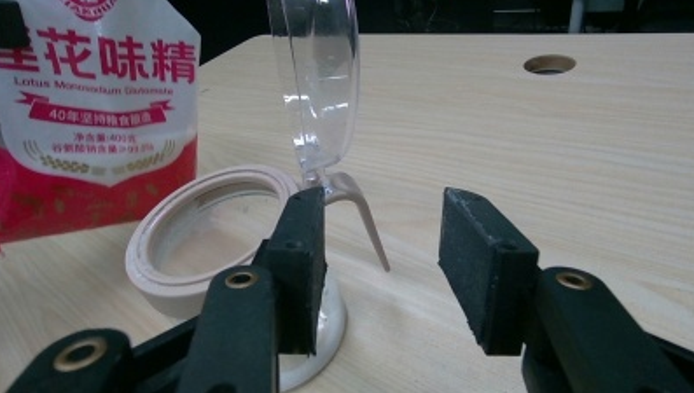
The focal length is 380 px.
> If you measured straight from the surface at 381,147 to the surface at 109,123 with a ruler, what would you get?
8 in
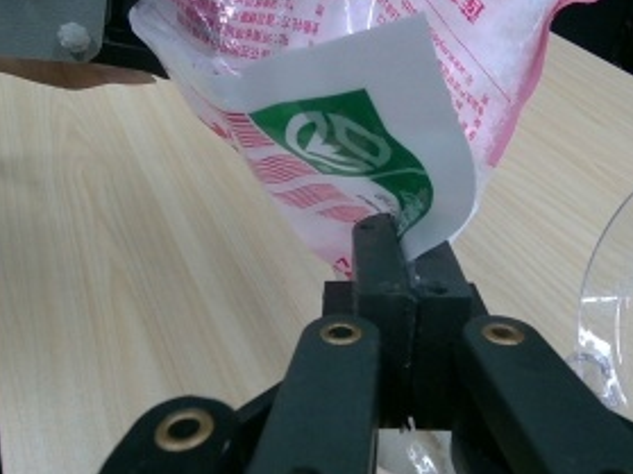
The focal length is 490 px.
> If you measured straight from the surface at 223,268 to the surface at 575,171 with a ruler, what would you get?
11 in
